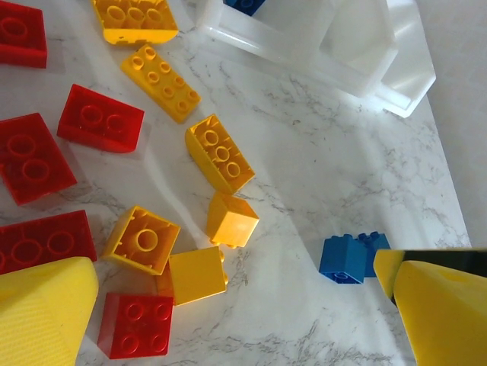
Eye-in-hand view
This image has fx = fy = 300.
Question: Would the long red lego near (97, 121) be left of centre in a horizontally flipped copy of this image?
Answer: No

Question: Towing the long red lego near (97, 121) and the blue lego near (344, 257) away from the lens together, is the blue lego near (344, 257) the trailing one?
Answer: No

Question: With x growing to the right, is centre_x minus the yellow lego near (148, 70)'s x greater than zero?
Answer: Yes

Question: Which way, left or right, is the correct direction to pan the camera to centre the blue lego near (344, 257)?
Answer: Right

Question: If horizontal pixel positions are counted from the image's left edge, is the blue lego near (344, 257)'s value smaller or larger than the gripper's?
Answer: Larger

